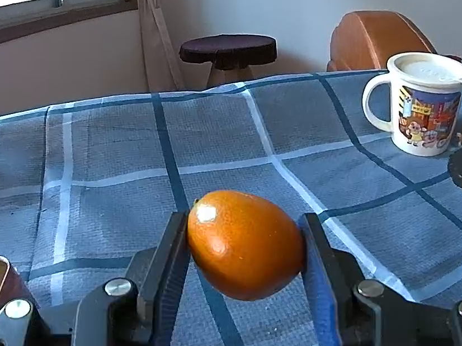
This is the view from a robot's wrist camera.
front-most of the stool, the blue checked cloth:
The blue checked cloth
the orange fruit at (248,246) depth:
3.8 inches
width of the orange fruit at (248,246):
1.5 inches
